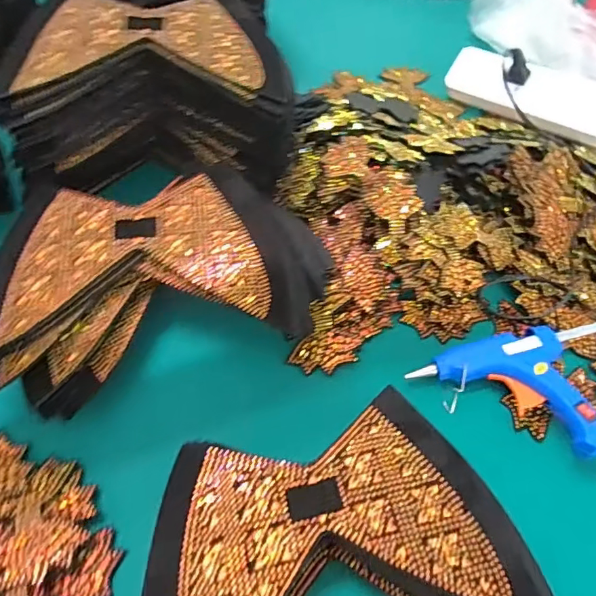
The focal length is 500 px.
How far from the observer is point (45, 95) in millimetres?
394

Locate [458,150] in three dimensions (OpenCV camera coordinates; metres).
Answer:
(0.152, -0.138, 0.470)

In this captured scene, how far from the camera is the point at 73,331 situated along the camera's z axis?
1.182 ft

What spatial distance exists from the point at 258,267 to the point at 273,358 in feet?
0.24

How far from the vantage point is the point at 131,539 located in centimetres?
32.4

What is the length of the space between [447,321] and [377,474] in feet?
0.55

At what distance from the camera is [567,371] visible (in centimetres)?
39.2

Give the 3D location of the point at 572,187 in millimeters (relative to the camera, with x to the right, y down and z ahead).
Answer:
(259, -103, 463)

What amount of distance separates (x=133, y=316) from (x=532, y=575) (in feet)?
1.02

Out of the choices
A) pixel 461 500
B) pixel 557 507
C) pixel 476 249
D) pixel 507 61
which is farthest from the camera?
pixel 507 61

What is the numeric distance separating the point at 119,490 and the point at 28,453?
7.0 centimetres

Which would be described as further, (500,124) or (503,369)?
(500,124)

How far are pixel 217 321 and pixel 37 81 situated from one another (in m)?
0.22

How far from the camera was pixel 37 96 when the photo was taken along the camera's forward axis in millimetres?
391

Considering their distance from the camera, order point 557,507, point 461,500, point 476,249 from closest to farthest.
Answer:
point 461,500 < point 557,507 < point 476,249

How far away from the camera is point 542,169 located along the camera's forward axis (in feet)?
1.53

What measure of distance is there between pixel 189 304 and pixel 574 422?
305mm

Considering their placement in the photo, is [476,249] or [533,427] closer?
[533,427]

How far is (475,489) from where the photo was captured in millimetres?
294

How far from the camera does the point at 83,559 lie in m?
0.31

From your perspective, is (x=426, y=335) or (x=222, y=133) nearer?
(x=426, y=335)

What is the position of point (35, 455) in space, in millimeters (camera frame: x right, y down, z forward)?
(-181, 111, 354)

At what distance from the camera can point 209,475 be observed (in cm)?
29.8
